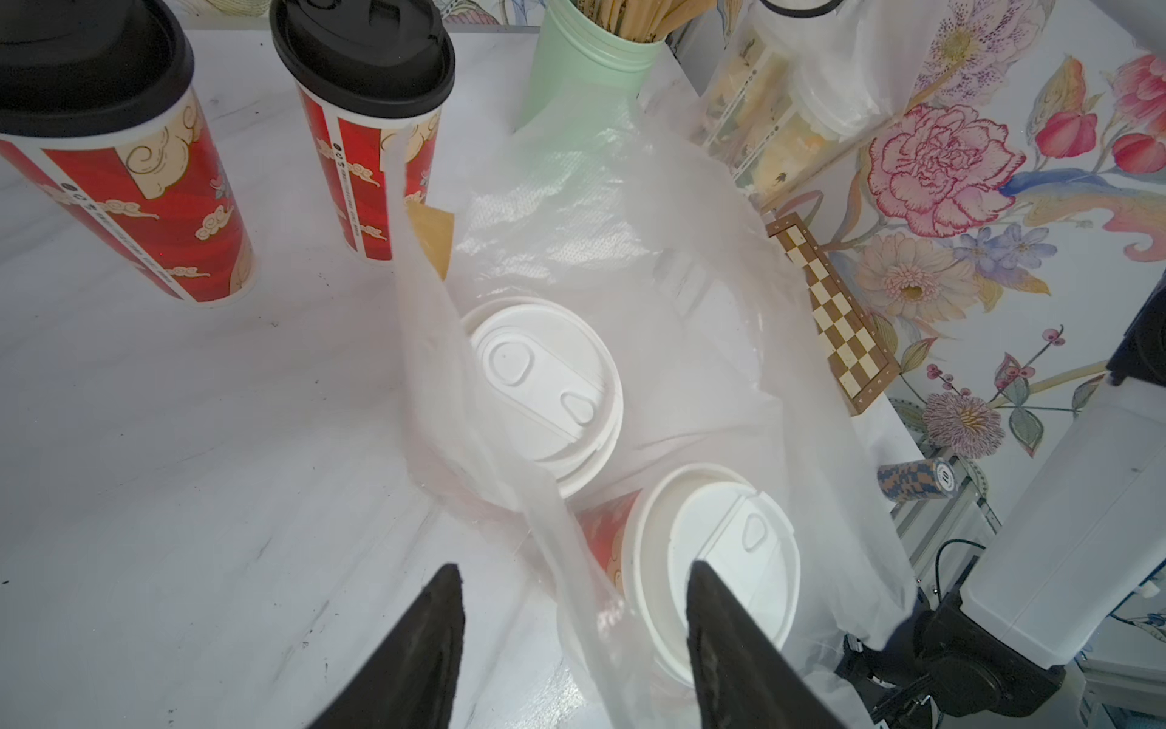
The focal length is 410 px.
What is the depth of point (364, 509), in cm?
28.9
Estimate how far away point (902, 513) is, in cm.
48.8
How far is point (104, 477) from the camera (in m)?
0.245
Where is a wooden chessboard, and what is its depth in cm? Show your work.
Pixel: (864, 368)
Endpoints: (784, 216), (879, 393)
Size in the image = sqrt((879 - 784)**2 + (393 - 216)**2) = 201 px
Physical size ~ 24.3 cm
Depth = focal length * physical size / size in the image = 410 * 24.3 / 201 = 49.6 cm
